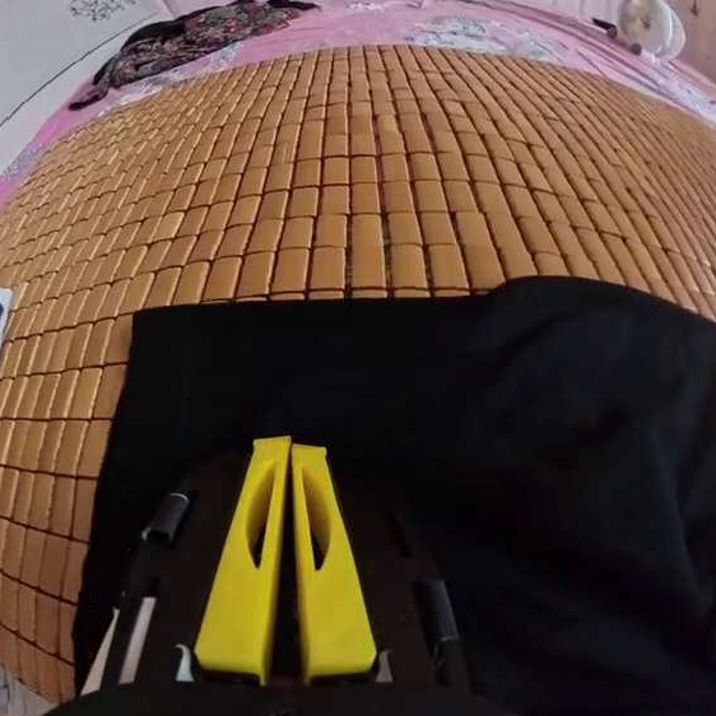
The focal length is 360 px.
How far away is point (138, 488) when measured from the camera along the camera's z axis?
0.534ft

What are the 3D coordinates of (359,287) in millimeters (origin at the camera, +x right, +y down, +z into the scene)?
(2, -41, 209)

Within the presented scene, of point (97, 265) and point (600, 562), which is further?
point (97, 265)

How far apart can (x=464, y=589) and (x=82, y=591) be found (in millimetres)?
204

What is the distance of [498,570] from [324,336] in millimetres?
146

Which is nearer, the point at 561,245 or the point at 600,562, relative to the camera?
the point at 600,562

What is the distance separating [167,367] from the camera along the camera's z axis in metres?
0.19

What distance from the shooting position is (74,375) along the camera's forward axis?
20.1cm

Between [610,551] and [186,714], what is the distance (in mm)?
173

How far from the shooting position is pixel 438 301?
0.650ft

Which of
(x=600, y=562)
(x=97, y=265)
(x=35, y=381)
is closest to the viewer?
(x=600, y=562)

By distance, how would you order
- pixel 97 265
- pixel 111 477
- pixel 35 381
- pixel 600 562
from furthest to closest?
pixel 97 265 > pixel 35 381 > pixel 111 477 > pixel 600 562

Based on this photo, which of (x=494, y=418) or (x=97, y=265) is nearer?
(x=494, y=418)

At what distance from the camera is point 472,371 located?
0.17 m

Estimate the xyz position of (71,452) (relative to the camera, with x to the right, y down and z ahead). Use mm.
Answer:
(-178, 51, 172)

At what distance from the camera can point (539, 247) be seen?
0.733ft

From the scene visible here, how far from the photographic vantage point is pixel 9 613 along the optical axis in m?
0.12

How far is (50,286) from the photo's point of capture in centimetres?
25.8

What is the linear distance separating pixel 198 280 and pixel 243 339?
62 mm

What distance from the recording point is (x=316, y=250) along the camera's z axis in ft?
0.74

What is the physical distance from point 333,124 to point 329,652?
1.271 ft

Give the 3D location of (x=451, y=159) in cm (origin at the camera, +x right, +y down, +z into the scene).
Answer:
(8.0, -16.3, 27.5)

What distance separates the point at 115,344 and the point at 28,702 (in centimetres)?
26.4
